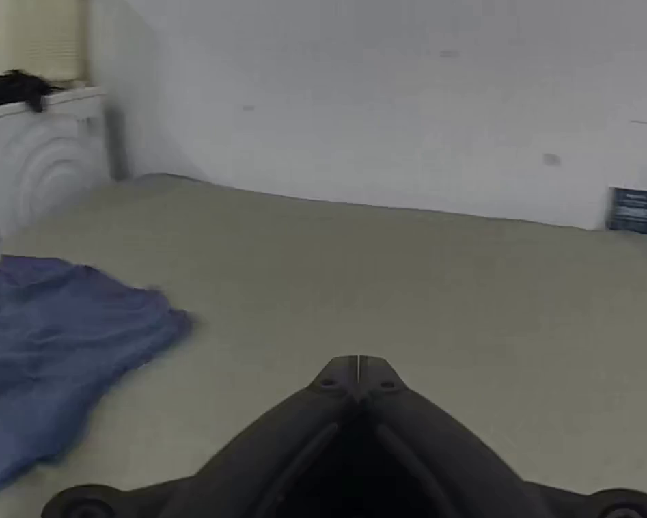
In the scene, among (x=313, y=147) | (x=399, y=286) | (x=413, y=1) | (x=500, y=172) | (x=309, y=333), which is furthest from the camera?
(x=313, y=147)

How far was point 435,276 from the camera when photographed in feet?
2.50

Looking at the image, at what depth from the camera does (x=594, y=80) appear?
843 mm

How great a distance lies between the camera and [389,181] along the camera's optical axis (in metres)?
1.17

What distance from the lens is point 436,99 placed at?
1018 mm

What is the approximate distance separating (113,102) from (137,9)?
39.7 centimetres

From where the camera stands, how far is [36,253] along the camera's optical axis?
782 millimetres

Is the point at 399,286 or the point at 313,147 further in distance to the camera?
the point at 313,147

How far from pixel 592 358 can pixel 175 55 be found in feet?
4.87

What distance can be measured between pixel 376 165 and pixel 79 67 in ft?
4.17

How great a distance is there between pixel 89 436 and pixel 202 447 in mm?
150

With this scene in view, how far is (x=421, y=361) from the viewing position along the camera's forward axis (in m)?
0.55

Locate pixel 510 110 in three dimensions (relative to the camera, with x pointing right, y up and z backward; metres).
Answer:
(0.534, 0.415, -0.965)

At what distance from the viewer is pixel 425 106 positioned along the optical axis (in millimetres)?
1037

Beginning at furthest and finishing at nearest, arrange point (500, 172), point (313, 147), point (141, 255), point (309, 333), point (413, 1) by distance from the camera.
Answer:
point (313, 147) → point (500, 172) → point (413, 1) → point (141, 255) → point (309, 333)

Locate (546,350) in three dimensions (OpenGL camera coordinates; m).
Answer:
(0.343, -0.157, -0.539)

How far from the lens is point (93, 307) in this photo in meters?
0.63

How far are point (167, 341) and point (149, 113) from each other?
1119 mm

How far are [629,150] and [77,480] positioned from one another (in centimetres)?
143.1

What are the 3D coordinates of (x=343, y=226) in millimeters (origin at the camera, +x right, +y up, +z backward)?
(50, 83, -996)

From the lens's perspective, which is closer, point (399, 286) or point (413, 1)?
point (399, 286)

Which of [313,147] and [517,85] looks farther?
[313,147]

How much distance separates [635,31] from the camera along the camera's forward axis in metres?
0.73
